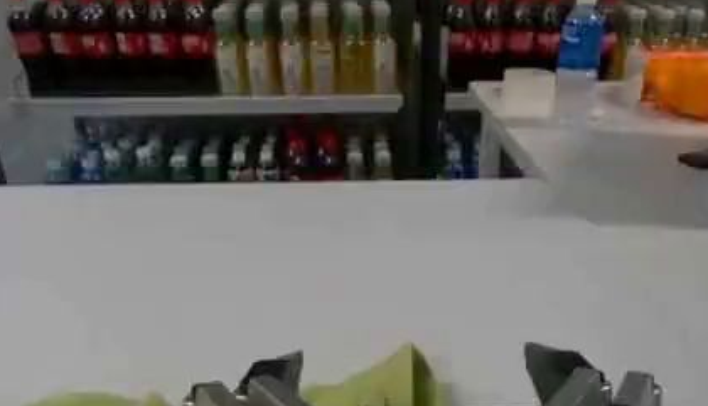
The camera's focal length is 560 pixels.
(1) Now find how far the T-shirt at (383, 383) is from the point at (344, 9). [centimeters] Just the number.
Solution: 113.8
(2) What's the z-distance of the T-shirt at (383, 383) from the camera (centimeters)? Just the number.
Solution: 33.9
(3) Judge whether the point at (297, 169) lies more than 200 cm away from the camera. Reply YES or NO.
Solution: NO
(4) Estimate how far the point at (64, 319) lies from the point at (297, 169) in the physical scene. [centimeters] Just the number.
Solution: 99.4
